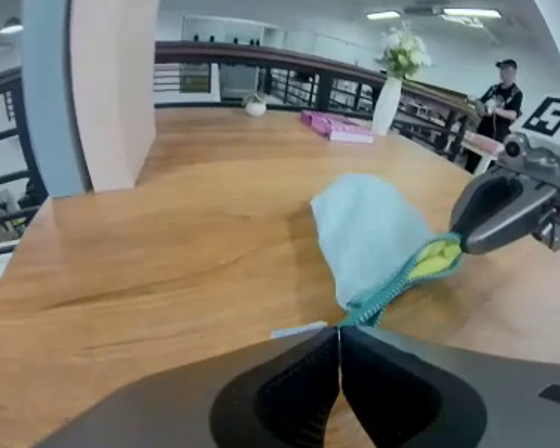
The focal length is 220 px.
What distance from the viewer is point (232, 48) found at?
0.710 m

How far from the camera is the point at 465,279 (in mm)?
200

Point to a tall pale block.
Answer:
(104, 58)

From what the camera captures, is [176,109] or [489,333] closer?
[489,333]

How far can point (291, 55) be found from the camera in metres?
0.773

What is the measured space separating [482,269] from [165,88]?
250.01 inches

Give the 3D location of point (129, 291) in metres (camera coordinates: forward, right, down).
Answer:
(0.178, -0.128, 0.056)

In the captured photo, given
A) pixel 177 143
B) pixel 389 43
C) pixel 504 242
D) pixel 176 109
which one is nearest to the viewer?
pixel 504 242

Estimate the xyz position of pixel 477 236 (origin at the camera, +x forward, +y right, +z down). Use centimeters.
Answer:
(14.2, 16.4, 1.2)

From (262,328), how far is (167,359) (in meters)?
0.070

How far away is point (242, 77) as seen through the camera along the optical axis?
555.3 cm

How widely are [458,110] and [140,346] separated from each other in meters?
1.871

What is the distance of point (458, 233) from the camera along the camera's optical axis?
16.7cm

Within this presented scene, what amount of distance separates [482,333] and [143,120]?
55.1 cm

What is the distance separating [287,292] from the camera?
0.190 m

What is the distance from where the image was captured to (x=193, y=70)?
4.780 meters

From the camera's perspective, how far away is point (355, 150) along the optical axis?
1.731ft

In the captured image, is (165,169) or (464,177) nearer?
(165,169)
